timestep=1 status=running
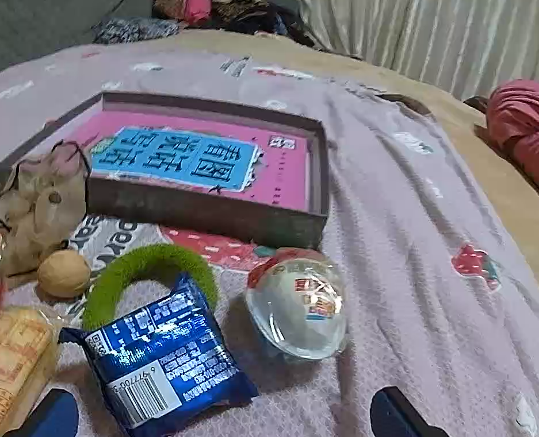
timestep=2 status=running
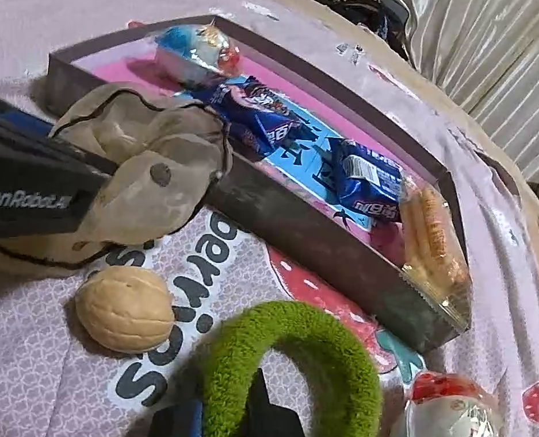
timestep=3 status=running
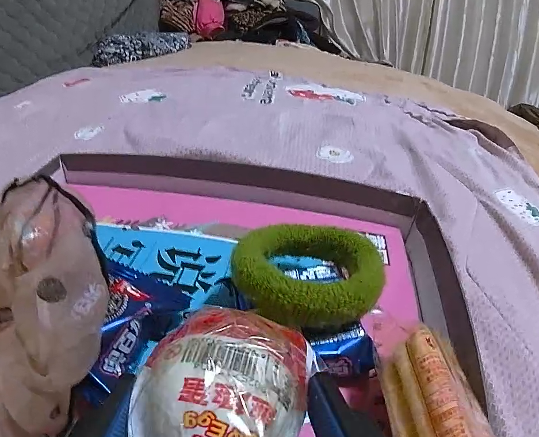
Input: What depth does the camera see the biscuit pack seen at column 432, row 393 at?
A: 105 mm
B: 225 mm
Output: A
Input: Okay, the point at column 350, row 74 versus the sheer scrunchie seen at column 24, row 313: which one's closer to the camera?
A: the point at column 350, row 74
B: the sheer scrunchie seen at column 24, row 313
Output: B
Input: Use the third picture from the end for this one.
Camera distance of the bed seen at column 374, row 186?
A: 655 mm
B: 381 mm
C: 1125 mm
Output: B
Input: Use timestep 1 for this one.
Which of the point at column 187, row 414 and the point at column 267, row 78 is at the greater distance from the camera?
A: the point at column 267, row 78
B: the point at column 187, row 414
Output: A
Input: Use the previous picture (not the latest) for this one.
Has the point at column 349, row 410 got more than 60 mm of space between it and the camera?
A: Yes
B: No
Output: A
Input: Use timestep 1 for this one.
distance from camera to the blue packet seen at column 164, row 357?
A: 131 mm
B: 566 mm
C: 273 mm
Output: A
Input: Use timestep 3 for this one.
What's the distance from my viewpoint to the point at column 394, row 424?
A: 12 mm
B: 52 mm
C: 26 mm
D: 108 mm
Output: D
